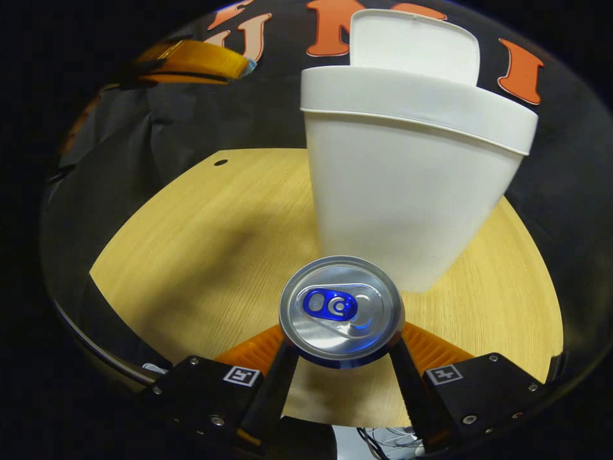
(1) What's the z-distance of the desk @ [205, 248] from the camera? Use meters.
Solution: 0.351
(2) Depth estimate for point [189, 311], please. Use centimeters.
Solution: 25.5
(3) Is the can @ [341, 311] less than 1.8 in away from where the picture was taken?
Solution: no
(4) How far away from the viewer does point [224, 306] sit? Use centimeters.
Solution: 26.0
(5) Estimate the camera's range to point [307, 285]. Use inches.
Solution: 4.4
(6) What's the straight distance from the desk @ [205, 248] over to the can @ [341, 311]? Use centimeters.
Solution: 32.7
